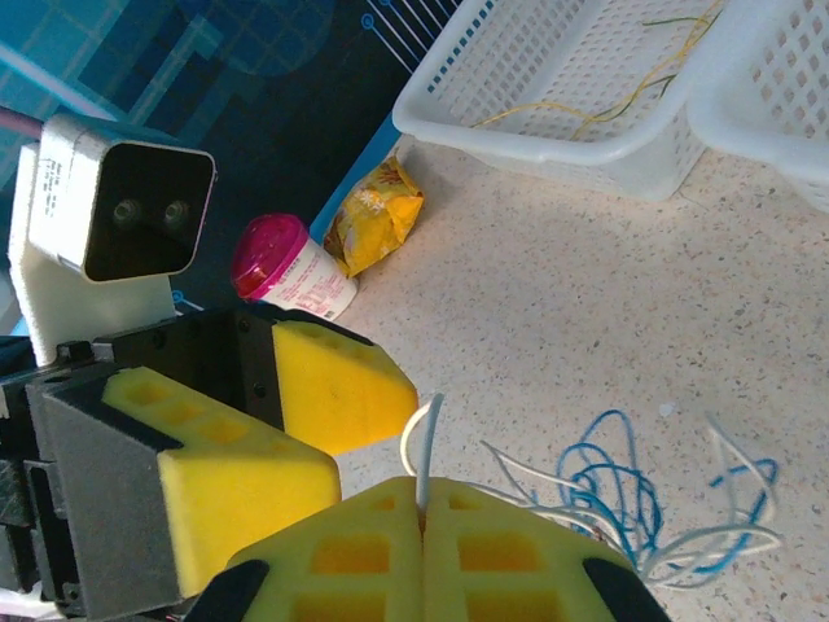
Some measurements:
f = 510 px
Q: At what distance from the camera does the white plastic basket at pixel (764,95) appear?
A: approx. 0.257 metres
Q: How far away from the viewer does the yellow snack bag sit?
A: approx. 0.509 metres
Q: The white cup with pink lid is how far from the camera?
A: approx. 0.469 metres
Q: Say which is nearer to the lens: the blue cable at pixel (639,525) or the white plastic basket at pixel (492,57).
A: the blue cable
